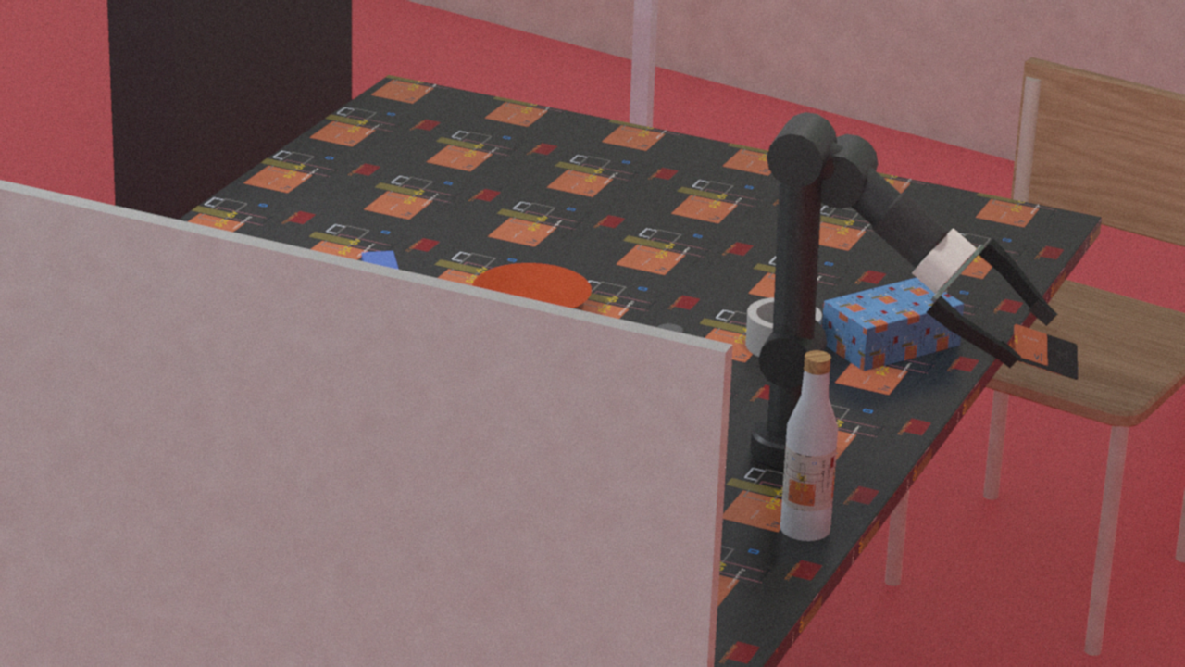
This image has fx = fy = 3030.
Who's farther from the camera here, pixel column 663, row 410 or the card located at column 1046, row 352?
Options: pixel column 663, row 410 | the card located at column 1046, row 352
the card located at column 1046, row 352
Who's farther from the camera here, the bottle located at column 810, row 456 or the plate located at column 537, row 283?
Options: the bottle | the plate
the plate
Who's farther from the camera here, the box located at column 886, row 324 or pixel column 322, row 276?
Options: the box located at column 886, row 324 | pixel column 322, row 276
the box located at column 886, row 324
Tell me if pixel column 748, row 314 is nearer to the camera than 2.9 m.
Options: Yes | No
No
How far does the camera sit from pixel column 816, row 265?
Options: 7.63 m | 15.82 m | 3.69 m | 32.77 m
3.69 m
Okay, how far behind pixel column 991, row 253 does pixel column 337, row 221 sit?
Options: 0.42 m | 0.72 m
0.72 m
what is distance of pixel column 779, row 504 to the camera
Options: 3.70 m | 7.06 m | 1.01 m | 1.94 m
3.70 m
